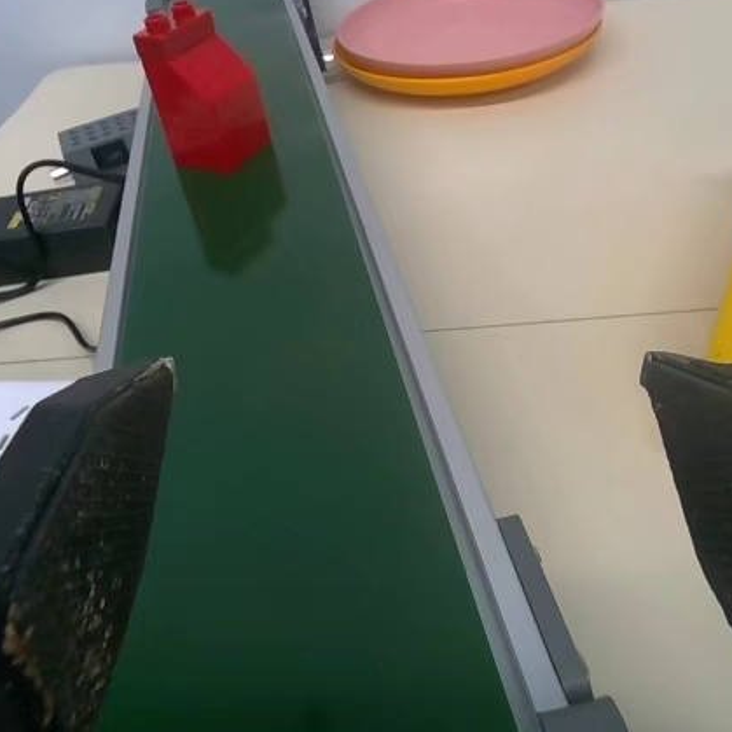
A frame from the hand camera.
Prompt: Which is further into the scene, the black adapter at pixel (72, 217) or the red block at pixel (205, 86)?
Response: The black adapter.

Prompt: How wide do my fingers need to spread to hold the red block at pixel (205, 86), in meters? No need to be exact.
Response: About 0.04 meters.

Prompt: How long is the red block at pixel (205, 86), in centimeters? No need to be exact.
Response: About 7 centimeters.

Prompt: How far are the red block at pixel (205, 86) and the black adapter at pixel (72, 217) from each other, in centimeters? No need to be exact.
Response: About 13 centimeters.

